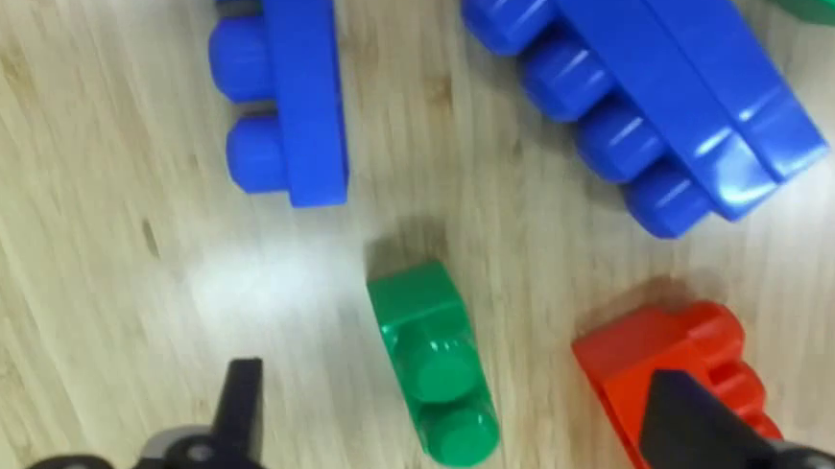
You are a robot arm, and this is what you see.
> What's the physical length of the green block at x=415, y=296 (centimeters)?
7.6 cm end to end.
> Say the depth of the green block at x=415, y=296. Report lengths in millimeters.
The green block at x=415, y=296 sits about 257 mm away.
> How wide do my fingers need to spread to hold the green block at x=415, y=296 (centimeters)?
Best guess: 2.8 cm.
